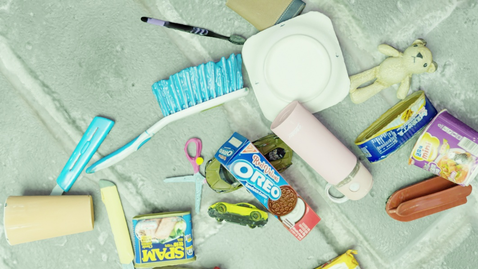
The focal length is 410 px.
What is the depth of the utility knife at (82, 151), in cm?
70.0
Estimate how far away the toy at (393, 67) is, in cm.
71.9
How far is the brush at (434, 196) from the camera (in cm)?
72.6
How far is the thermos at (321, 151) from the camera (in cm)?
70.3
